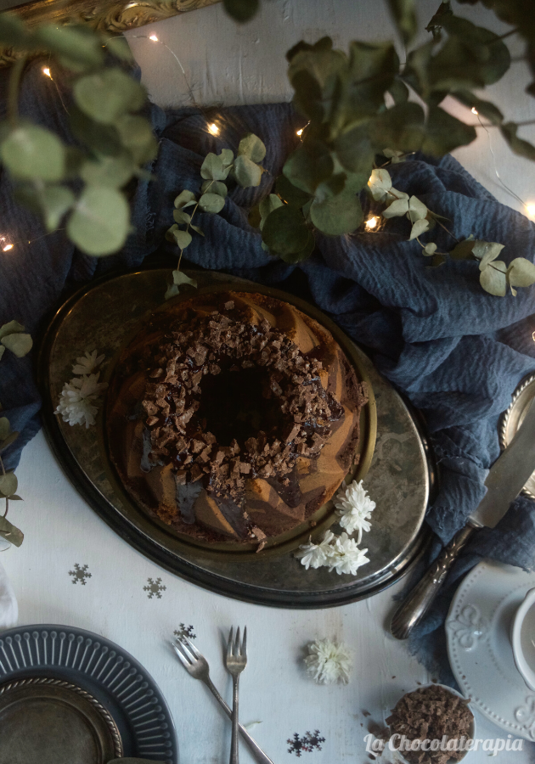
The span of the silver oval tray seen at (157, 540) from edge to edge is 10.6 in.
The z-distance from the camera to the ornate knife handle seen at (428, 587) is 27.3 in.
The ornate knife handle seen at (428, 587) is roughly 0.7 in across.
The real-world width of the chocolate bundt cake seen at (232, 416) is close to 8.2 in.
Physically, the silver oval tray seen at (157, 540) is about 15.1 in in length.
